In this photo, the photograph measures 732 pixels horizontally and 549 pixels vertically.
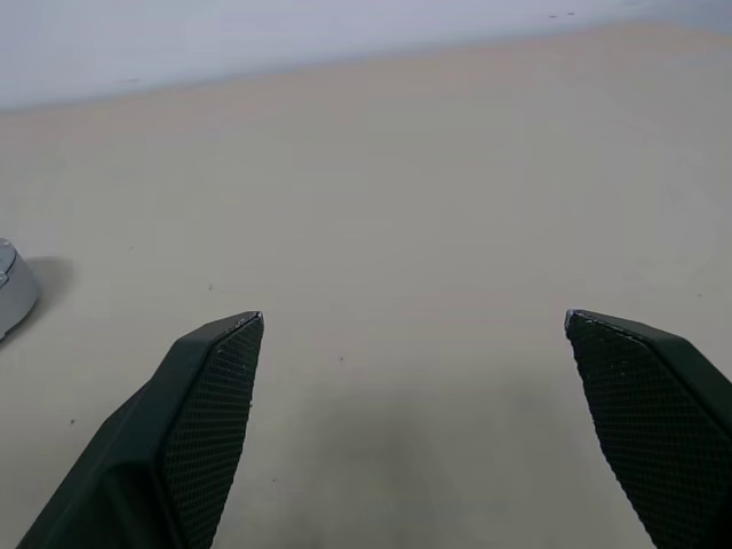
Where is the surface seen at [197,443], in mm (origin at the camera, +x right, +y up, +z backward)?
(-24, -25, -67)

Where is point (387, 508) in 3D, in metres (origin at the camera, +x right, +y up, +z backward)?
(0.007, -0.064, -0.122)

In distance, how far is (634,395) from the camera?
7.8 cm

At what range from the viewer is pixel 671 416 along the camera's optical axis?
0.226 feet

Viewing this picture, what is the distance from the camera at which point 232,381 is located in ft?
0.274

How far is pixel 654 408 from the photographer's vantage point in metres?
0.073

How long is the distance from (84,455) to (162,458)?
0.42 inches

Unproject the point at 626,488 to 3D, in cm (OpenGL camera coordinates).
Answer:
(4.8, -3.9, -8.0)

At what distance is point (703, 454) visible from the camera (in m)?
0.063

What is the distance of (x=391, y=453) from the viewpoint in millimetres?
131

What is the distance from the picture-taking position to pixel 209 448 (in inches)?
2.83

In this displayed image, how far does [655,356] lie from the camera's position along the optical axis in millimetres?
73

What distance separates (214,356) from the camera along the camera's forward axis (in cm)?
7.5
